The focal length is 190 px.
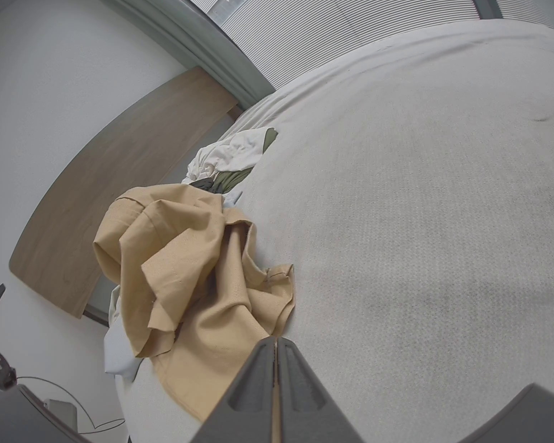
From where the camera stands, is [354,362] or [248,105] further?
[248,105]

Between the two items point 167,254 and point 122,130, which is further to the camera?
point 122,130

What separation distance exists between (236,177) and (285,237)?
0.24 m

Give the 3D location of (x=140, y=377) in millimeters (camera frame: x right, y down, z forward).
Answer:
(-201, 220, 173)

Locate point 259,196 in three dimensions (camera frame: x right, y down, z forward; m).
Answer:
(-0.024, -0.035, 0.255)

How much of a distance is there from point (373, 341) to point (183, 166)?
1023mm

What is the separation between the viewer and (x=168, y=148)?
82.4cm

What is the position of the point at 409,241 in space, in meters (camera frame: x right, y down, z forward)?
(0.080, 0.011, 0.098)

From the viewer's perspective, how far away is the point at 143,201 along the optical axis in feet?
0.69

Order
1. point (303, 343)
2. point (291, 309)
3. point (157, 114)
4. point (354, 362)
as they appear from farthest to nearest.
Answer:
point (157, 114) → point (291, 309) → point (303, 343) → point (354, 362)

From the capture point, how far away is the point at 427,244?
3.52 inches

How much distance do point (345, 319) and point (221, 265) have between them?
88 millimetres

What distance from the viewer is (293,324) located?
0.365 ft

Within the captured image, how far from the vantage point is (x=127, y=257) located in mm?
146

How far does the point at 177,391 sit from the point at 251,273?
0.396ft

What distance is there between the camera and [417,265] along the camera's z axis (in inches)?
3.41

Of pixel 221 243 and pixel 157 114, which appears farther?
pixel 157 114

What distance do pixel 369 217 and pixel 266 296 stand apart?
3.67 inches

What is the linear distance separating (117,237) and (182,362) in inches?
6.30

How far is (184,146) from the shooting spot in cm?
88.5

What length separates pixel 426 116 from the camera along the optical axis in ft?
0.48

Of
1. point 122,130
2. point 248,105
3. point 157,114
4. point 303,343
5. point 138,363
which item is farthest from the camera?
point 248,105

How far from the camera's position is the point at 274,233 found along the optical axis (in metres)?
0.19
